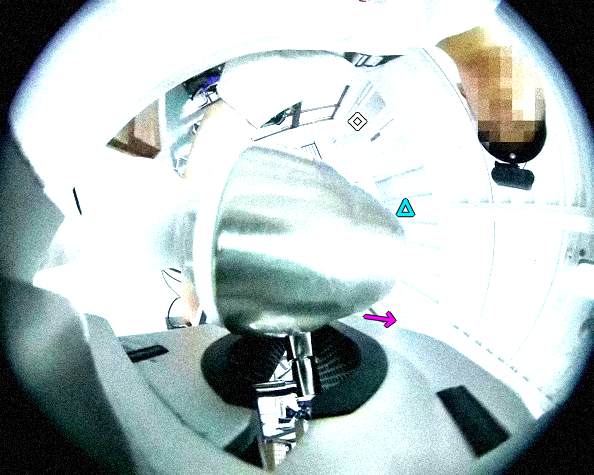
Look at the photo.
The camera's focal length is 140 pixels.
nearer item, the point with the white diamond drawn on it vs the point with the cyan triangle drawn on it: The point with the cyan triangle drawn on it
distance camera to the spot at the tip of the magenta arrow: 576 mm
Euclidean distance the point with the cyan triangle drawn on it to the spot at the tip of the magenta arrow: 700 mm
